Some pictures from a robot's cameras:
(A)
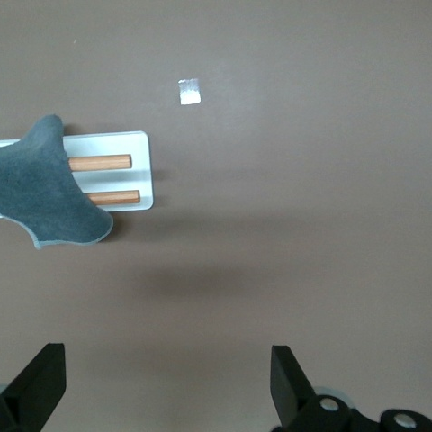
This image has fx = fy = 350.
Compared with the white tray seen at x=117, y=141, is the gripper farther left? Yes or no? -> No.
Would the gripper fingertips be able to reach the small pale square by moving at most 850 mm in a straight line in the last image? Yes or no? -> Yes.
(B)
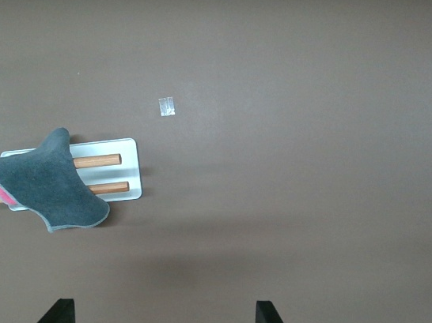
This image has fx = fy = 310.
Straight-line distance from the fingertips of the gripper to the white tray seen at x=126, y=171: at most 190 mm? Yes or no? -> No.
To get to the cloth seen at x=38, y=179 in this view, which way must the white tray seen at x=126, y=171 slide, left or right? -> Left.
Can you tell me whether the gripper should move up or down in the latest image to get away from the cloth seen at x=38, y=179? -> Down.
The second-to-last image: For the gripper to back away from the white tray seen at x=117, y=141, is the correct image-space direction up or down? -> Down.
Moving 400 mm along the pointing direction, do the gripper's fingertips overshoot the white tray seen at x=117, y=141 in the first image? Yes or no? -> Yes.
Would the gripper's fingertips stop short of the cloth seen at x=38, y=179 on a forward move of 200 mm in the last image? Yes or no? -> Yes.
